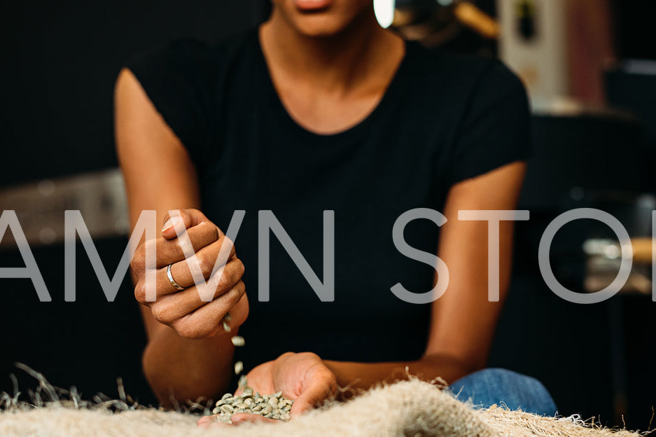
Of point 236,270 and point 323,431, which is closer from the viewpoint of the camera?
point 323,431

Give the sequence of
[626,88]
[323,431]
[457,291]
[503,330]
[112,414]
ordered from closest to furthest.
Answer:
[323,431], [112,414], [457,291], [503,330], [626,88]

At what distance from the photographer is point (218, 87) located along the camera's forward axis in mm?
984

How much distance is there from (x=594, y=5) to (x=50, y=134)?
3198mm

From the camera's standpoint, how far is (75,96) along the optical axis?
1.78m

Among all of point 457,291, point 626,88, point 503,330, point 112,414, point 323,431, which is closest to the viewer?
point 323,431

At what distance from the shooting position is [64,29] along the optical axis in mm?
1792

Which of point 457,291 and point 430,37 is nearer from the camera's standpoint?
point 457,291

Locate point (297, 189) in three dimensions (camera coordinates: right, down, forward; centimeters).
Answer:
(-3, -3, 93)

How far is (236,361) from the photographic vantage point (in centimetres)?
75

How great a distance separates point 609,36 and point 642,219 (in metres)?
2.62

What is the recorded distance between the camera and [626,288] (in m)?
1.97

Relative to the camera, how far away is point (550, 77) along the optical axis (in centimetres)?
384

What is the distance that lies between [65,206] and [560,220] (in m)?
1.02

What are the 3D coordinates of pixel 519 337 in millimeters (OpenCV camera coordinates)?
(410, 253, 1863)

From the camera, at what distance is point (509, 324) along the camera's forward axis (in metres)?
1.87

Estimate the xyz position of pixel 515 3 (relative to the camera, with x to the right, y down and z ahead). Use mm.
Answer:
(790, -905, 3740)

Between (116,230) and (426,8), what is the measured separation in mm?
904

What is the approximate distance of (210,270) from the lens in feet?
1.73

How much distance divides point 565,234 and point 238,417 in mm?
1480

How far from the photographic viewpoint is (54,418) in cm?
46

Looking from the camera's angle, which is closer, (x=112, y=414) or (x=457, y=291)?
(x=112, y=414)

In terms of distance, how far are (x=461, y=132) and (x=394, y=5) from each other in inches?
42.5
